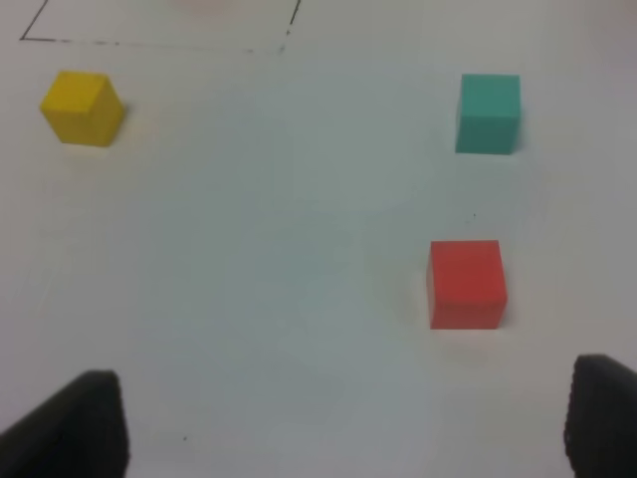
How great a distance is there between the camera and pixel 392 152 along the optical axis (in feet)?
1.534

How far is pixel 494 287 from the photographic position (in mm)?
353

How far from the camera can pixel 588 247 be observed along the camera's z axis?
0.412 m

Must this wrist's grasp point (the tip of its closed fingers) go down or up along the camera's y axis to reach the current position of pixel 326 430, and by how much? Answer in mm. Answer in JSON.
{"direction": "down", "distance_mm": 79}

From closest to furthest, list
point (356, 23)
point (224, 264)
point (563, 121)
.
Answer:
point (224, 264)
point (563, 121)
point (356, 23)

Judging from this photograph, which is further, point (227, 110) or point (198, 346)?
point (227, 110)

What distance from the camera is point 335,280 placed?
1.328 ft

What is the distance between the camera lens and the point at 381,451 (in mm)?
341

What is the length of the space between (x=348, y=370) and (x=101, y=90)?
28.4 centimetres

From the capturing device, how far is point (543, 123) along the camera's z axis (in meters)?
0.479

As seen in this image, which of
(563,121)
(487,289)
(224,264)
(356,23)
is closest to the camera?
(487,289)

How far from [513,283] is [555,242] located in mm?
47

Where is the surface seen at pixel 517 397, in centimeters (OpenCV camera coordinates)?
(11.4, 9.2, 35.5)

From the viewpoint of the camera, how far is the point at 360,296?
1.304 feet

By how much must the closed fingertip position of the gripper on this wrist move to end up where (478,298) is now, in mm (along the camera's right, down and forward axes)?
(88, 4, 230)

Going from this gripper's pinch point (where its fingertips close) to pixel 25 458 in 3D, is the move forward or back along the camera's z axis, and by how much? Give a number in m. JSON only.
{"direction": "back", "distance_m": 0.034}

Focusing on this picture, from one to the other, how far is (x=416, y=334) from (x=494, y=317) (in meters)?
0.048

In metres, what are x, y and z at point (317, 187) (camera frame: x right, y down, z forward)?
(-0.003, -0.039, 0.451)

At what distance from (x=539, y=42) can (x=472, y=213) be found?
202 millimetres

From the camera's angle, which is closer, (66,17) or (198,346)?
(198,346)

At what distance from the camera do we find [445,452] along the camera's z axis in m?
0.339

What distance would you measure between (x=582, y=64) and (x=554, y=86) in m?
0.038

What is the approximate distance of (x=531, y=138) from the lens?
470 millimetres

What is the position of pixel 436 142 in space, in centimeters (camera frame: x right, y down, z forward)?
(9.0, -7.5, 47.2)

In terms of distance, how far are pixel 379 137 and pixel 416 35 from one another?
0.130 m

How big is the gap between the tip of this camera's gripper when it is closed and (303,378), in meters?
0.252

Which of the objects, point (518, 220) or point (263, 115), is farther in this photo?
point (263, 115)
